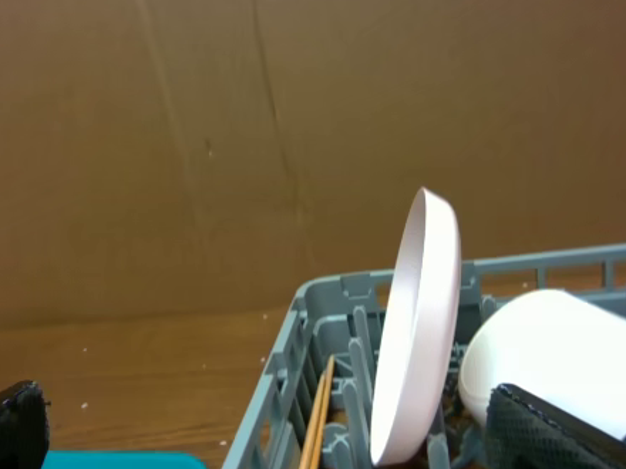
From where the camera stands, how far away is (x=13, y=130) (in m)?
0.658

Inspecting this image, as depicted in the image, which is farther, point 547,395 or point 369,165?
point 369,165

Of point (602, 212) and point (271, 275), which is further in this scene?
point (271, 275)

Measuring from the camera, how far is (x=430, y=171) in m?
0.596

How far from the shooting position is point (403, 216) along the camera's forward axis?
0.619 m

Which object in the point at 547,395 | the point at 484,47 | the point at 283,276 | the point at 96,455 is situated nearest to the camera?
the point at 547,395

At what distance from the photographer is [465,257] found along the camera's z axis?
0.626m

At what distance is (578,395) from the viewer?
26.6 cm

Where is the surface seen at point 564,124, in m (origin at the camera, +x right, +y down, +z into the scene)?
(0.286, -0.126, 0.560)

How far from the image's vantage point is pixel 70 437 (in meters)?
0.458

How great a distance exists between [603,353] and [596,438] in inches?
9.39

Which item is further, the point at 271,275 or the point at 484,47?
the point at 271,275

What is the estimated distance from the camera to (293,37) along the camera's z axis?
565 mm

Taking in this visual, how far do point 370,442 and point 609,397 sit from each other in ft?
0.487

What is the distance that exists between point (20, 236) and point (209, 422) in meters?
0.506

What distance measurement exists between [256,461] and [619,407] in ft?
0.670

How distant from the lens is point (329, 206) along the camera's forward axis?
2.060ft

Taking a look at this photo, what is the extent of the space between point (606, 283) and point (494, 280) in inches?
3.47

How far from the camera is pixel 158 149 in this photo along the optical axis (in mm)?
636

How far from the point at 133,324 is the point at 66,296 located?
0.466 ft

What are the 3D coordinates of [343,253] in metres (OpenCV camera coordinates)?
(0.040, 0.027, 0.648)

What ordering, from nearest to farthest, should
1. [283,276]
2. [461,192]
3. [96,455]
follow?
1. [96,455]
2. [461,192]
3. [283,276]

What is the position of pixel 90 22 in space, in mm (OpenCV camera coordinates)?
(-299, -286, 591)
